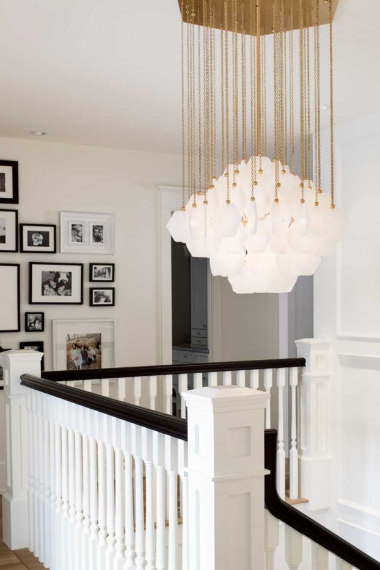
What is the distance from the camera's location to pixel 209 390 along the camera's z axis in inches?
79.3

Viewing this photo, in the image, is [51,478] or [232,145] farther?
[232,145]

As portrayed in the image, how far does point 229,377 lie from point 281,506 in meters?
2.57

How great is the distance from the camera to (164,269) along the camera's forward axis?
607 centimetres

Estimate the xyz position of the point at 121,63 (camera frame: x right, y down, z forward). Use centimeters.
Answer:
(-37, -119, 378)

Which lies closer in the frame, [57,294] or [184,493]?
[184,493]

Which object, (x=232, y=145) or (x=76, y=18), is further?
(x=232, y=145)

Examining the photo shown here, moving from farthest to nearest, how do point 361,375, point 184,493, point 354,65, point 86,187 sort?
point 86,187 > point 361,375 > point 354,65 > point 184,493

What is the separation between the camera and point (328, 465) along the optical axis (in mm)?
5064

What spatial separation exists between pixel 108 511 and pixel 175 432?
2.95ft

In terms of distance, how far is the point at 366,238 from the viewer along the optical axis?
484 centimetres

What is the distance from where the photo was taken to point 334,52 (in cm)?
366

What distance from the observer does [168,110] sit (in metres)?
4.74

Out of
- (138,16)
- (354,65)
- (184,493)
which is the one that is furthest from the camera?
(354,65)

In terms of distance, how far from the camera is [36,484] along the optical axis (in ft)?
12.7

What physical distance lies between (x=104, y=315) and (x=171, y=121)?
172 centimetres

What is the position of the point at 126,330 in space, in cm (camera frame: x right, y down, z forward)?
(-54, 39, 590)

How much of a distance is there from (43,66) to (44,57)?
0.48 feet

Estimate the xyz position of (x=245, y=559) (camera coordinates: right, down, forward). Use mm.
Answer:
(161, 792, 2006)

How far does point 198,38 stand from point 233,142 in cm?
221

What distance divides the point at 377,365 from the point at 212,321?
275cm

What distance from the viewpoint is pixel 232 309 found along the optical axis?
23.7 feet

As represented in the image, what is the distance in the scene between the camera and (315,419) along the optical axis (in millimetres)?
5048
